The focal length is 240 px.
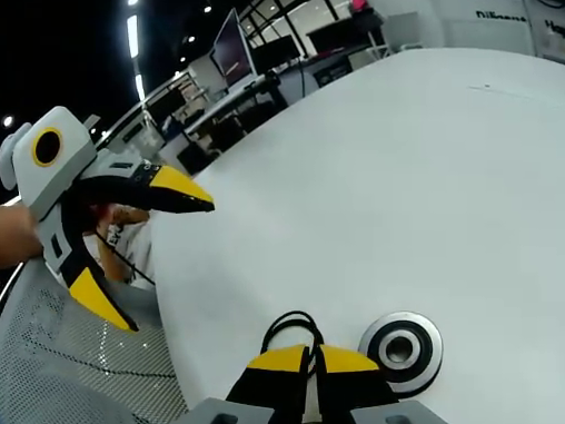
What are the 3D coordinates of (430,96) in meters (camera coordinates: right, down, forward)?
(0.229, -0.192, 0.288)

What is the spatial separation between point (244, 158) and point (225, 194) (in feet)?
0.353

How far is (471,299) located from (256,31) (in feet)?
13.784

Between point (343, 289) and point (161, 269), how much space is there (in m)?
0.262

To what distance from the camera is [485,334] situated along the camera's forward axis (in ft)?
0.249

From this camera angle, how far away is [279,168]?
0.322 metres

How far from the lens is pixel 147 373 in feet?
0.723

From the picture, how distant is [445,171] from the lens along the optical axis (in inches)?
6.70

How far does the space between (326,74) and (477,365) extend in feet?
6.423

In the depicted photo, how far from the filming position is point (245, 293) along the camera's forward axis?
18.8 centimetres

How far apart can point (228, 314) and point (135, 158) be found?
14.7cm

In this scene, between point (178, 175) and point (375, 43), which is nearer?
point (178, 175)

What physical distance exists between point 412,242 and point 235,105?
62.1 centimetres

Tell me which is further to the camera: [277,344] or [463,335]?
[277,344]

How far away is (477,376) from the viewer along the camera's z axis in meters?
0.063

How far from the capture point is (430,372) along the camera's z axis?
7.2cm

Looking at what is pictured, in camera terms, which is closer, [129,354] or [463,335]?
[463,335]

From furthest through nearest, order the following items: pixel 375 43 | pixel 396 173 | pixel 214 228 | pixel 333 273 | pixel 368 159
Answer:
pixel 375 43 > pixel 214 228 > pixel 368 159 > pixel 396 173 > pixel 333 273

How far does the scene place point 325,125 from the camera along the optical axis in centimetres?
36.6

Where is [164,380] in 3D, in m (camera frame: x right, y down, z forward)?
(-0.171, 0.220, 0.230)

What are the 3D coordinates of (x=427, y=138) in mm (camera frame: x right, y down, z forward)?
(157, -85, 216)

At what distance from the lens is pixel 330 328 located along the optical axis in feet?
0.427

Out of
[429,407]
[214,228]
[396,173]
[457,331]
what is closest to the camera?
[429,407]
